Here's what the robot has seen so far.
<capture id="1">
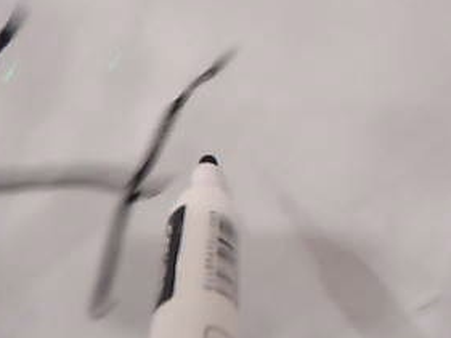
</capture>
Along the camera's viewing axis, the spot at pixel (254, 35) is 18.4cm out.
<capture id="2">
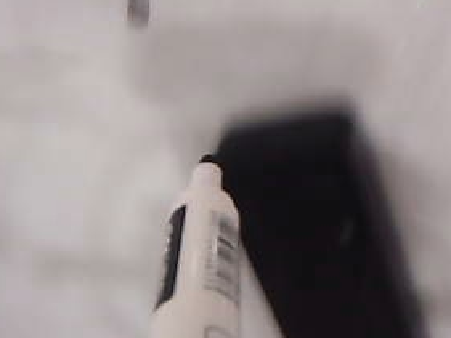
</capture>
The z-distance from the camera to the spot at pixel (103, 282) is 32.1cm.
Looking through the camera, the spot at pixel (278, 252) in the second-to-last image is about 20.0cm away.
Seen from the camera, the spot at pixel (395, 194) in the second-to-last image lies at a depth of 18.8cm.
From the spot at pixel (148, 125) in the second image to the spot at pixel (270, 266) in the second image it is 6.8cm.
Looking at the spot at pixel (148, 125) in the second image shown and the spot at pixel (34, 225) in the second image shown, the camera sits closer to the spot at pixel (148, 125) in the second image shown.
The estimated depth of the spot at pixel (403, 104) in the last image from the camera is 23.5cm.
